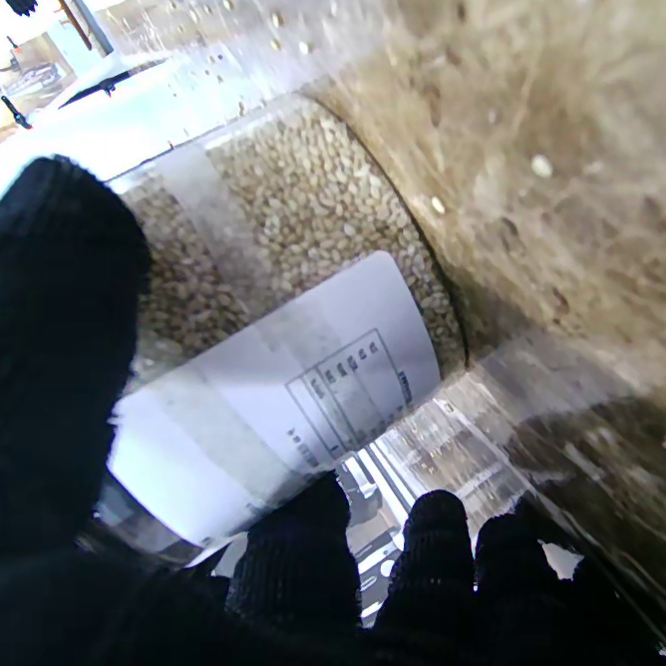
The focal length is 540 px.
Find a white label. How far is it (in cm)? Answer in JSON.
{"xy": [253, 419], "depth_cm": 9.6}
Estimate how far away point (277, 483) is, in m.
0.10
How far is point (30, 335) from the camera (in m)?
0.06
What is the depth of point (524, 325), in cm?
9.0
